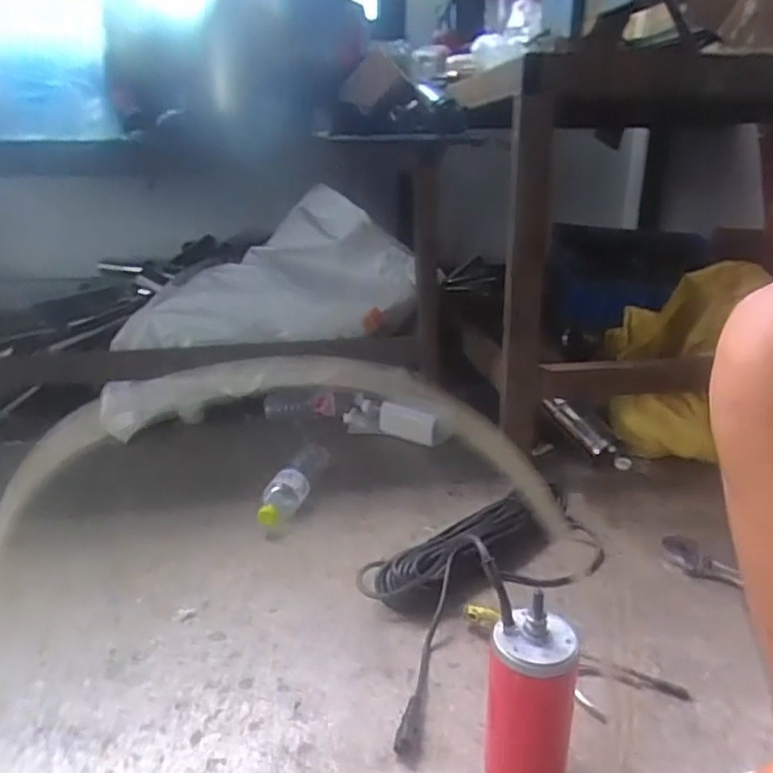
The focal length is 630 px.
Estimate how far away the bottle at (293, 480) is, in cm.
109.3
